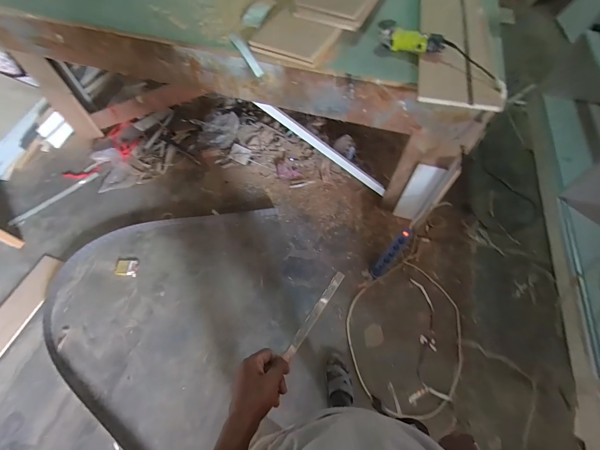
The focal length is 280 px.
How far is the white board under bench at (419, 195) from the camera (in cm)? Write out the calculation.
Opposite edges: (433, 166), (401, 218)
True size: about 31.0 cm
Size in the image = sqrt((433 - 401)^2 + (218 - 166)^2) = 61 px
Depth = focal length * true size / size in the image = 280 * 31.0 / 61 = 142.3 cm
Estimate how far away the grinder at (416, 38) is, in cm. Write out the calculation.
Opposite edges: (378, 26), (445, 46)
True size: about 27.2 cm
Size in the image = sqrt((445 - 378)^2 + (46 - 26)^2) = 70 px
Depth = focal length * true size / size in the image = 280 * 27.2 / 70 = 108.8 cm
